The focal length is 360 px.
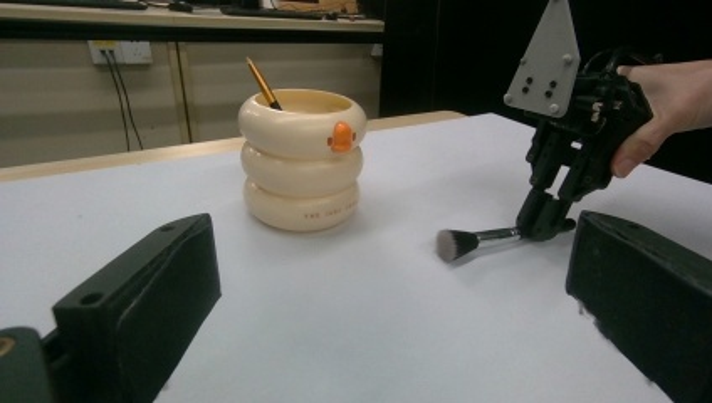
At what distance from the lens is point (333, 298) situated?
24.0 centimetres

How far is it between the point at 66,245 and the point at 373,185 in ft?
0.88

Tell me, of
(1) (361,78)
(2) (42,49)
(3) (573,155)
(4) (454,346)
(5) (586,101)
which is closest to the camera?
(4) (454,346)

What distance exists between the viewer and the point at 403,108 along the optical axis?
5.131ft

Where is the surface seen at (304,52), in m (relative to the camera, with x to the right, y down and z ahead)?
(-0.222, -0.656, 1.605)

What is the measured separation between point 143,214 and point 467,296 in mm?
268

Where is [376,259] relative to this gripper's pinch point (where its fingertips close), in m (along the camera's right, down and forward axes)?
(0.006, 0.038, 0.167)

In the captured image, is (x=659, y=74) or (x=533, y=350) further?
(x=659, y=74)

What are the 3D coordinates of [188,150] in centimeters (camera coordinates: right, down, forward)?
(-21.8, -6.7, 47.7)

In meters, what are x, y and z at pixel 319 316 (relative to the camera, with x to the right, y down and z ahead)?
(-0.022, 0.071, 0.224)

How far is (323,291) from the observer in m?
0.24

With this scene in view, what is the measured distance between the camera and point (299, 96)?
1.063 feet

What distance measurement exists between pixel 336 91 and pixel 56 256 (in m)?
1.66

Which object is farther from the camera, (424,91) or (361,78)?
(361,78)

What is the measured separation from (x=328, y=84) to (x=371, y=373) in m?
1.70

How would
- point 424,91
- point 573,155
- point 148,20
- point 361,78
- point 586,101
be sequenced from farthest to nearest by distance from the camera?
point 361,78 → point 424,91 → point 148,20 → point 573,155 → point 586,101

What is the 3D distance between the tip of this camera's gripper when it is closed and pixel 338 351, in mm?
121

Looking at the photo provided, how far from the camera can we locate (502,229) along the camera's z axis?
31.0 cm

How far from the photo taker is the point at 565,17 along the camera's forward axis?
0.24 metres

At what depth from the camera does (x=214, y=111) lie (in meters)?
1.47

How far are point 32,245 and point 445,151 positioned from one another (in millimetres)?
440

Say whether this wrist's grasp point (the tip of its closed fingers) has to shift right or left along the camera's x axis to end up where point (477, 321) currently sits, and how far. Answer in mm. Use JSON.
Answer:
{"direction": "right", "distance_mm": 68}

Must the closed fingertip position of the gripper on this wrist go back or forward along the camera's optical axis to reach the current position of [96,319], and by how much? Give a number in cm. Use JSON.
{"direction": "back", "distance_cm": 5.9}

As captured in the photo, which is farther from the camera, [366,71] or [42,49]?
[366,71]

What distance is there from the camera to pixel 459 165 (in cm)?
45.7

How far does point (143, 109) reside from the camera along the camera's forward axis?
1.29 metres

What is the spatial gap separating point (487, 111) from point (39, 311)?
1399 mm
